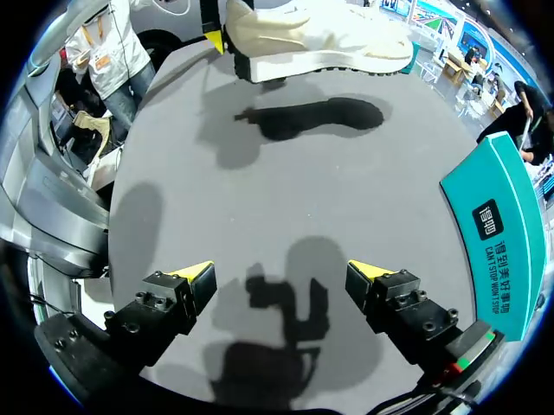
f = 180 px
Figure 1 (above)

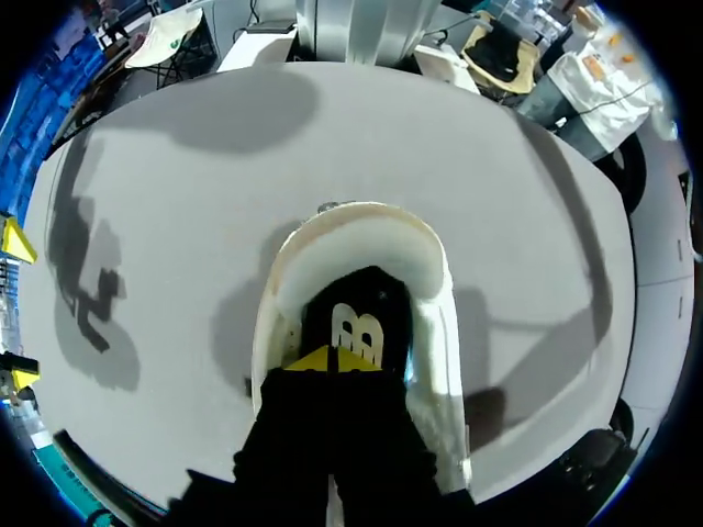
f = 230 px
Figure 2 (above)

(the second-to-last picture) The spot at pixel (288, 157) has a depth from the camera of 27 centimetres.
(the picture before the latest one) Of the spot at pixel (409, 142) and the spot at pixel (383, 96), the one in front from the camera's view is the spot at pixel (409, 142).
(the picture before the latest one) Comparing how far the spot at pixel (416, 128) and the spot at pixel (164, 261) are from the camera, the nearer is the spot at pixel (164, 261).
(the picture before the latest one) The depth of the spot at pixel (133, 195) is 25 centimetres.
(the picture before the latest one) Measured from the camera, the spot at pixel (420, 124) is 31 centimetres away.
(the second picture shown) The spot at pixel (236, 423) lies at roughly 14 centimetres from the camera.
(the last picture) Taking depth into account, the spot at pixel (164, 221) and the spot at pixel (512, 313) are 33 centimetres apart.
